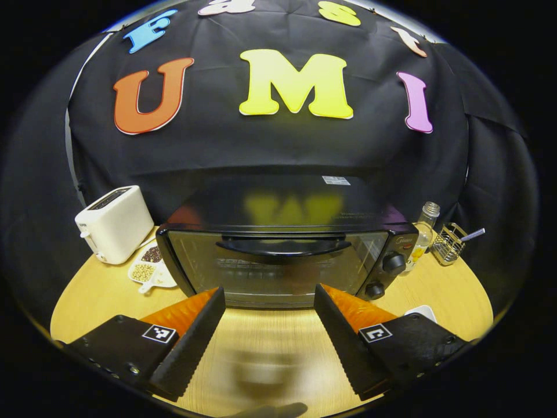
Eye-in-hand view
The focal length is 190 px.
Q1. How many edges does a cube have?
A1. A cube has twelve edges.

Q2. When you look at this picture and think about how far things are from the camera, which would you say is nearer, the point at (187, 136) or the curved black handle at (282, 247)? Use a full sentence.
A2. Comparing the point at (187, 136) and the curved black handle at (282, 247), the smaller distance from the camera belongs to the curved black handle at (282, 247).

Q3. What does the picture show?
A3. A wide-angle view from a gripper facing a black toaster oven on a wooden table, with colorful letters on the black cloth behind it.

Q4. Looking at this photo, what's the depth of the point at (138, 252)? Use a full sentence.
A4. Relative to the camera, the point at (138, 252) sits at a depth of 36.6 centimeters.

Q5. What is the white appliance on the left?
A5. A toaster

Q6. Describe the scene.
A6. A black toaster oven sits on a light wooden table in front of a black cloth backdrop decorated with colorful letters. A white toaster and a white divided dish are on the left, with a bottle and a wire rack on the right. Two black and orange gripper fingers reach in from the bottom.

